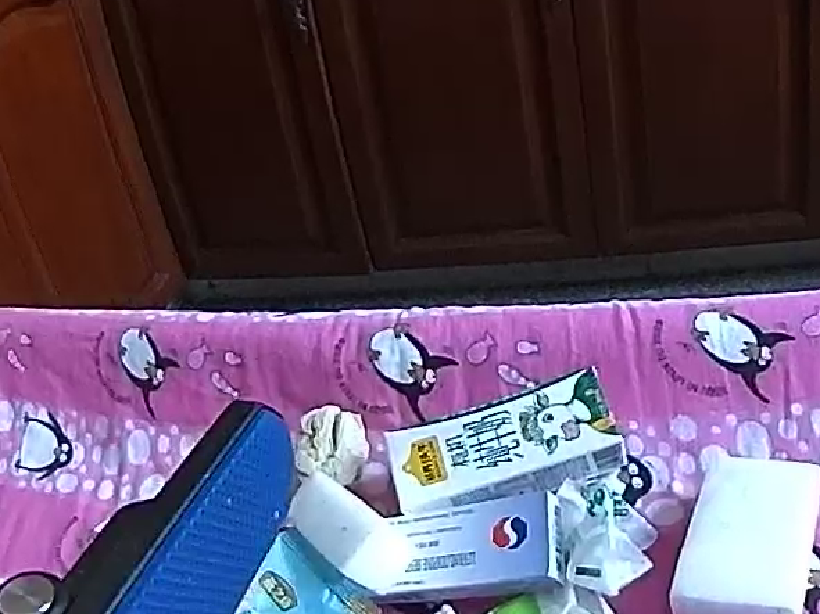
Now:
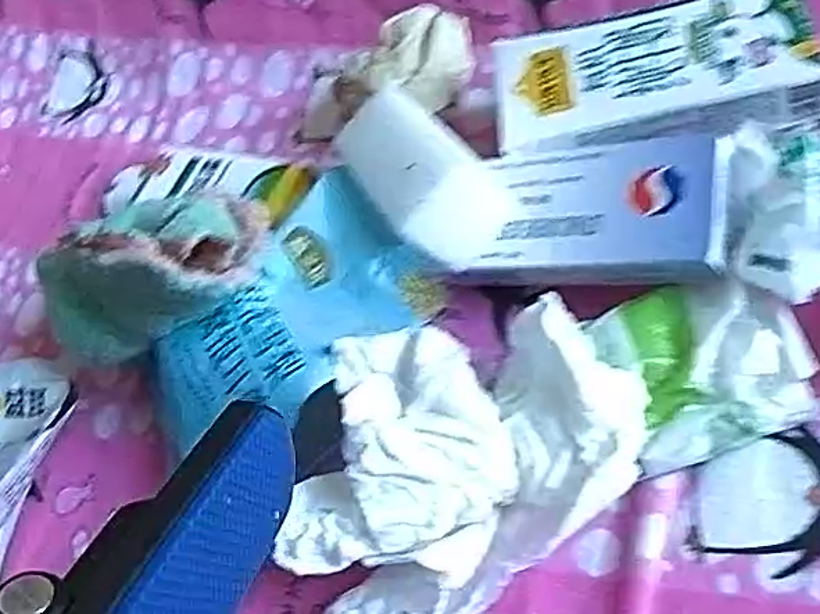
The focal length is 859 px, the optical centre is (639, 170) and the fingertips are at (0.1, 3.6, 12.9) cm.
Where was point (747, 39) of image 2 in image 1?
[561, 421]
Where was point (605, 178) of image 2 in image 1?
[474, 526]
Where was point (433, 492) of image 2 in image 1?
out of view
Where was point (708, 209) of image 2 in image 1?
[545, 542]
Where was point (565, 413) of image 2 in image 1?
out of view
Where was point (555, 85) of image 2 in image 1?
[432, 464]
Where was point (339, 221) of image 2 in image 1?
[296, 566]
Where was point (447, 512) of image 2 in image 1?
out of view
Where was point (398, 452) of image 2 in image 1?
out of view
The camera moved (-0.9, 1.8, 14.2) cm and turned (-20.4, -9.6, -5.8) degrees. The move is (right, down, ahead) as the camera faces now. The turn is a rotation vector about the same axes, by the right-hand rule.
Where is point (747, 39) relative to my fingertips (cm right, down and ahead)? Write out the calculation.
In image 1: (561, 421)
Lens distortion: too large to triangulate
Depth by eye: about 30.4 cm
Right of the camera = (x - centre x) * depth / focal length = (747 - 639) * 30.4 / 859 = 3.8 cm
Down from the camera = (y - centre y) * depth / focal length = (39 - 170) * 30.4 / 859 = -4.6 cm
From the fingertips = (right, down, depth) - fingertips = (3.8, -4.6, 30.4) - (0.1, 3.6, 12.9) = (3.7, -8.2, 17.5) cm
Would the fingertips close on that exact spot? no
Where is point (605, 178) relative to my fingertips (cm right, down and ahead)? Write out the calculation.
In image 1: (474, 526)
Lens distortion: too large to triangulate
Depth by eye: about 28.3 cm
Right of the camera = (x - centre x) * depth / focal length = (605 - 639) * 28.3 / 859 = -1.1 cm
Down from the camera = (y - centre y) * depth / focal length = (178 - 170) * 28.3 / 859 = 0.3 cm
From the fingertips = (right, down, depth) - fingertips = (-1.1, 0.3, 28.3) - (0.1, 3.6, 12.9) = (-1.2, -3.3, 15.4) cm
Would the fingertips close on that exact spot? no
